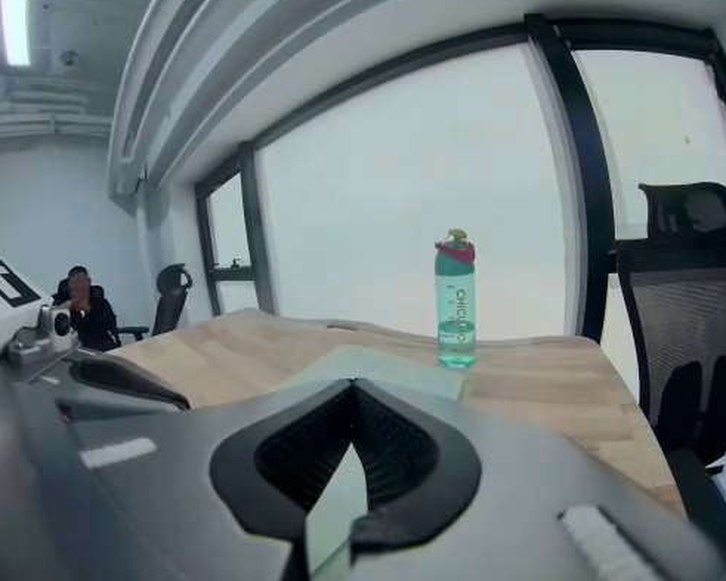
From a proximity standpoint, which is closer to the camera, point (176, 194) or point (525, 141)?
point (525, 141)

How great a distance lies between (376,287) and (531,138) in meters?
0.865

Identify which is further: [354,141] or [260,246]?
[260,246]

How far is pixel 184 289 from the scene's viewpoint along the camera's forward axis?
42.87 inches

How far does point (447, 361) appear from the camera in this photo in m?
0.427

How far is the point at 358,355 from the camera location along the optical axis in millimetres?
409

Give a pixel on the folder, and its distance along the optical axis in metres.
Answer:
[380, 371], 0.351 metres

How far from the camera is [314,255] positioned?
1198 millimetres

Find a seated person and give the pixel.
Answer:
[85, 309]

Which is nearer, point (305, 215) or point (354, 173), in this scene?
point (354, 173)

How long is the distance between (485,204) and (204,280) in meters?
2.244

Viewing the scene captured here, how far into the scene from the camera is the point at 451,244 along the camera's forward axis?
38.2cm

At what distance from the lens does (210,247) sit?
1781mm

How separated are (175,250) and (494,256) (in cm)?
230.4

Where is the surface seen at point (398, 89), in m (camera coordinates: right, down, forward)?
(0.161, -0.850, 0.728)

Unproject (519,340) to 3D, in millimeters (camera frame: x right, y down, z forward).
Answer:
(376, 127, 475)

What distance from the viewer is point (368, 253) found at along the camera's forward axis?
1012mm

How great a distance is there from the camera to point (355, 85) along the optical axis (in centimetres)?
76.2

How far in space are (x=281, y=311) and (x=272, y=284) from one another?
0.196 meters
